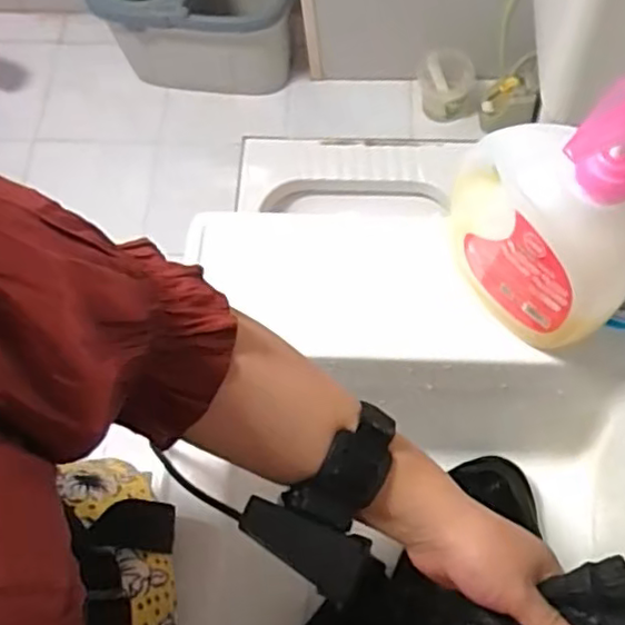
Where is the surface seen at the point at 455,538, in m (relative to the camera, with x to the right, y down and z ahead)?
(0.081, 0.128, 0.384)

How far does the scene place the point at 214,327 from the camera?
342mm

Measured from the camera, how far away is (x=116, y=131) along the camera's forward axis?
5.536ft

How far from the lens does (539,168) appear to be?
47.0 cm

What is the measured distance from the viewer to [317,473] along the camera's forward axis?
0.38 meters

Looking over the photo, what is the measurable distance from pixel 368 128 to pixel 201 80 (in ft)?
1.34

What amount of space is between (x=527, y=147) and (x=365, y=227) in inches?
7.01

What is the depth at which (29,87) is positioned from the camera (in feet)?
5.70

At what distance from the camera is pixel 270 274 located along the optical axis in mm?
600

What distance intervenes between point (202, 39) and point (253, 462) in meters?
1.32

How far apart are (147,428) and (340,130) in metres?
1.42

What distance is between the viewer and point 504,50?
1509 mm

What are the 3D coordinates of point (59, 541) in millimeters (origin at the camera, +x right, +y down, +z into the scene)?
(-106, 97, 299)

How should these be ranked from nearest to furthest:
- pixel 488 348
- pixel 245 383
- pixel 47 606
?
pixel 47 606 < pixel 245 383 < pixel 488 348

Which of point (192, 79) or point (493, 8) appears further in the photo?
point (192, 79)

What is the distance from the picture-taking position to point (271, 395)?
359mm

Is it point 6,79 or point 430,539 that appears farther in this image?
point 6,79

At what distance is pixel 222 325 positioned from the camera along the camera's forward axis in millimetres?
342

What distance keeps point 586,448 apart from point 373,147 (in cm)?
116.5

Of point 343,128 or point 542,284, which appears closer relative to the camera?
point 542,284

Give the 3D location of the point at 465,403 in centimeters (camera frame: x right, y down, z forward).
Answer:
(13.0, 7.7, 57.9)

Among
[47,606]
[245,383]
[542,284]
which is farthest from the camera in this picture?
[542,284]

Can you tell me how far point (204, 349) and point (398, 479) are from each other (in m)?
0.13
